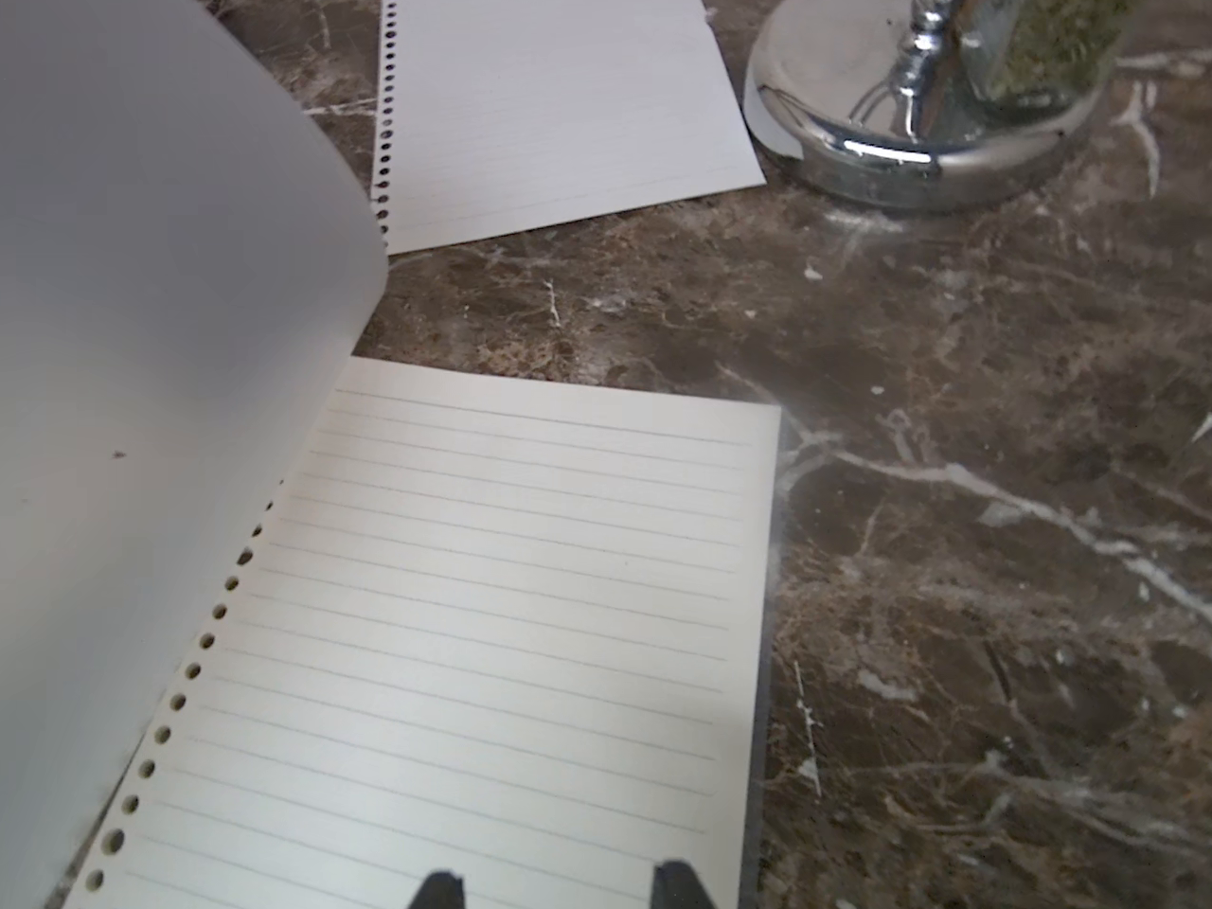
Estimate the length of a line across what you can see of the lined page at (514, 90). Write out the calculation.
True span: about 17.5 cm
Opposite edges: (378, 116), (718, 52)
Apparent span = sqrt((718 - 378)^2 + (116 - 52)^2) = 346 px
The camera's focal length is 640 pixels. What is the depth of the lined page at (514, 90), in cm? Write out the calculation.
Distance = focal length * true span / apparent span = 640 * 17.5 / 346 = 32.4 cm
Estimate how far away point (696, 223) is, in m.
0.271
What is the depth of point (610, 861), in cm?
16.8
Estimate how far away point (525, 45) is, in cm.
34.0
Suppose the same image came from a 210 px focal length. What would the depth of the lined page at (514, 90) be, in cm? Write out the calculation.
Distance = focal length * true span / apparent span = 210 * 17.5 / 346 = 10.6 cm
